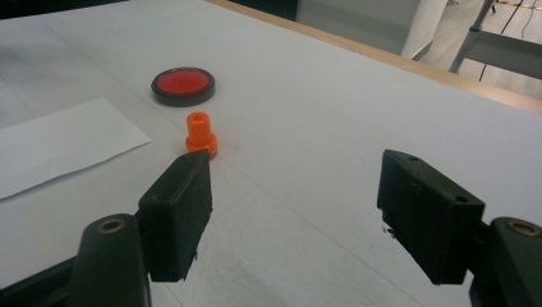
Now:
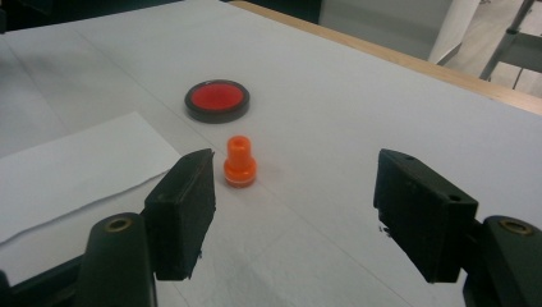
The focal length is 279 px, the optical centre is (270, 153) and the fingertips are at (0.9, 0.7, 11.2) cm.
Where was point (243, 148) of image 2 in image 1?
[201, 123]
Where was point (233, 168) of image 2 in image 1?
[194, 142]
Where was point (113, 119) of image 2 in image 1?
[79, 104]
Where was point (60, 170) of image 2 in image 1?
[24, 151]
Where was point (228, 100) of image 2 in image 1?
[193, 85]
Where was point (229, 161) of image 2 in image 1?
[190, 137]
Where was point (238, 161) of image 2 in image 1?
[198, 136]
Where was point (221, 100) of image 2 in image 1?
[187, 85]
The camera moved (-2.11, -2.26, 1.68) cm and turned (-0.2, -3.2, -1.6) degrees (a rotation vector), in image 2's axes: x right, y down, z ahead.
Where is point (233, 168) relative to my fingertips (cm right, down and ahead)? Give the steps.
Same point in image 1: (194, 142)
Lens distortion: small
Corrected for the turn = (194, 142) rotated by (0.2, 3.2, 1.6) degrees = (211, 139)
Parallax in y = 139 - 168 = -29 px
Pixels from centre = 139 - 153 = -14 px
Depth = (focal length × move down - pixels from centre × move ahead) / parallax = (279 × (-2.26) - (-14) × 1.68) / (-29) = (-630.54 - (-23.52)) / (-29) = -607.02 / (-29) = 20.9 cm
Right of the camera = (x - centre x) × depth / focal length = (233 - 270) × 20.9 / 279 = -2.8 cm
Down from the camera = (y - centre y) × depth / focal length = (168 - 153) × 20.9 / 279 = 1.1 cm
Offset = (right, down, depth) - fingertips = (-2.8, 1.1, 20.9) - (0.9, 0.7, 11.2) = (-3.7, 0.4, 9.7) cm
Between the fingers? no
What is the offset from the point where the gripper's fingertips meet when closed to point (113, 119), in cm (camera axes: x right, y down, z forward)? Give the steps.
Same point in image 1: (79, 104)
Lens distortion: small
Corrected for the turn = (79, 104) rotated by (0.2, 3.2, 1.6) degrees = (102, 100)
Parallax in y = 100 - 119 = -19 px
Pixels from centre = 100 - 153 = -53 px
Depth = (focal length × move down - pixels from centre × move ahead) / parallax = (279 × (-2.26) - (-53) × 1.68) / (-19) = (-630.54 - (-89.04)) / (-19) = -541.5 / (-19) = 28.5 cm
Right of the camera ≈ -16.2 cm
Down from the camera ≈ -3.5 cm
Offset = (right, down, depth) - fingertips = (-16.2, -3.5, 28.5) - (0.9, 0.7, 11.2) = (-17.1, -4.2, 17.3) cm
Between the fingers? no
